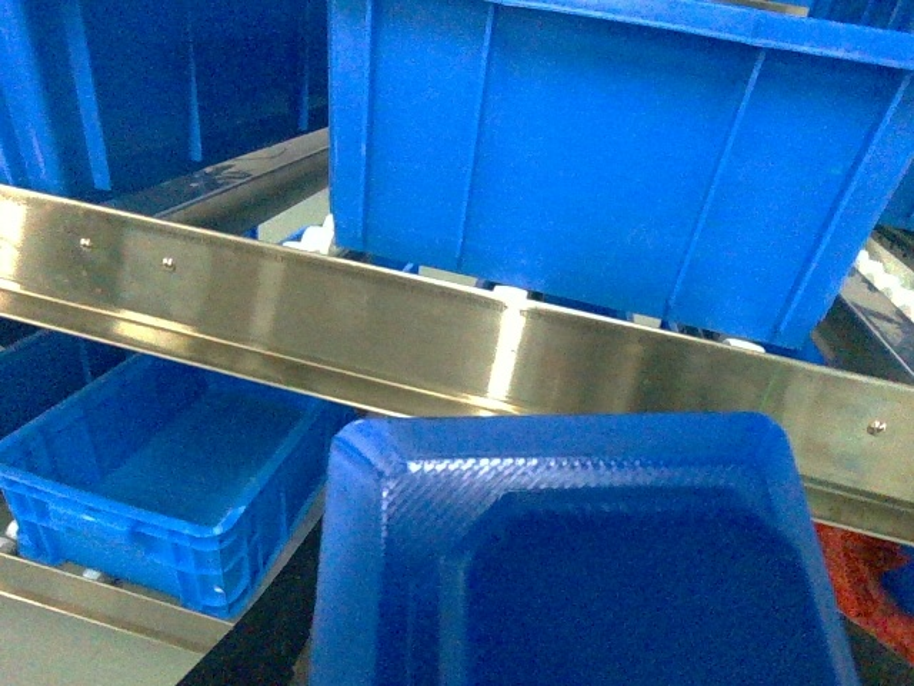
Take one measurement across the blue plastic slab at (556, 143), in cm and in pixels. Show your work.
True span ≈ 30.9 cm
Edges: (332, 107), (887, 197)
Span in the image = √((887 - 332)² + (197 - 107)²) = 562 px
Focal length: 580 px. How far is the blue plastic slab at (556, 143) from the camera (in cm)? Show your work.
Distance = focal length × true span / span in the image = 580 × 30.9 / 562 = 31.9 cm
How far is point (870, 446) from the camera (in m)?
0.304
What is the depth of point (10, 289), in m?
0.366
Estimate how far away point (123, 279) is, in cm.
34.6
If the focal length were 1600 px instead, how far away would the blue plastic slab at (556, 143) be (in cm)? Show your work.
Distance = focal length × true span / span in the image = 1600 × 30.9 / 562 = 88.0 cm
